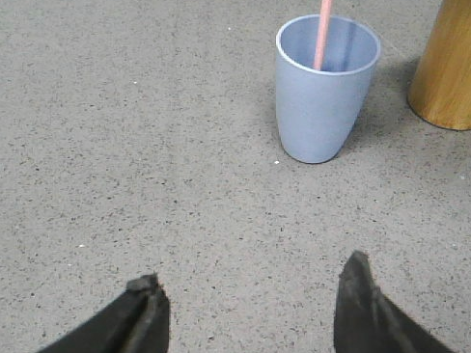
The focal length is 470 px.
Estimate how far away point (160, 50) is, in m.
0.518
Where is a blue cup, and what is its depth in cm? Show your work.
Pixel: (319, 103)
Opposite edges: (328, 32), (328, 159)
Size in pixels = 159 - 32 = 127 px
True size ≈ 10.4 cm
Distance = focal length × true size / size in pixels = 470 × 10.4 / 127 = 38.5 cm
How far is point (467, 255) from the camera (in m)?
0.368
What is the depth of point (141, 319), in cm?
9.6
